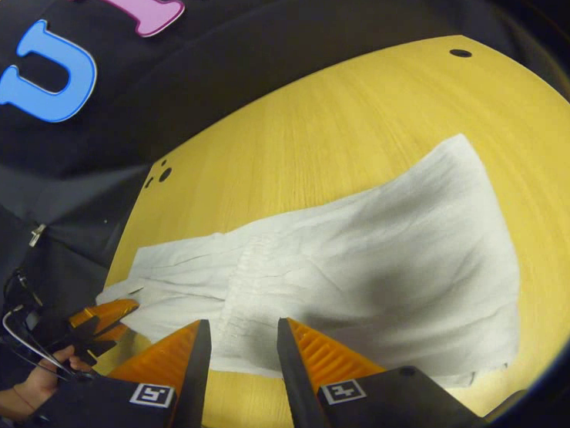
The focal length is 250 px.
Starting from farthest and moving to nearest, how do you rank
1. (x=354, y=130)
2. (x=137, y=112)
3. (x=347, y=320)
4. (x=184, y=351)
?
1. (x=137, y=112)
2. (x=354, y=130)
3. (x=347, y=320)
4. (x=184, y=351)

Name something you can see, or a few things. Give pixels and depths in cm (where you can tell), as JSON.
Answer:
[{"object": "white trousers", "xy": [360, 273]}, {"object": "wooden table", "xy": [345, 126], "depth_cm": 36.7}]

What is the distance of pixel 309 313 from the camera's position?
0.21 m

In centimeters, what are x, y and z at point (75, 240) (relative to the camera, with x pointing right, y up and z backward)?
(-75.4, -10.9, -65.4)

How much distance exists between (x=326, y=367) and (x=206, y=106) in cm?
65.9

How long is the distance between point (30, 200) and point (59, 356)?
70.4 cm

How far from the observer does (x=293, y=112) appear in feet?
1.54

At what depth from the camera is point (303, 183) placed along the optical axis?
352 mm

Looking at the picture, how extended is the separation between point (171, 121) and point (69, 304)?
86.4cm

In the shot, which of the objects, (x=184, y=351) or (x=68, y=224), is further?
(x=68, y=224)

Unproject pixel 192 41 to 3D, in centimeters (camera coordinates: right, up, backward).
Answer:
(-17.2, 42.6, -38.0)

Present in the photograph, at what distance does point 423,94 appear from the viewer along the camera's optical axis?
1.010 ft

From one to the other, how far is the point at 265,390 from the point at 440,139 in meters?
0.39

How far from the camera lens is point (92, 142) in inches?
20.28

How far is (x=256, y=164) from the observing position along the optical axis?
0.44 m

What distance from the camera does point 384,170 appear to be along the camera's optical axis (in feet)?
0.94

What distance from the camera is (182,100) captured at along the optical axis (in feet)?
1.72

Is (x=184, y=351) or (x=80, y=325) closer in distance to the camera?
(x=184, y=351)
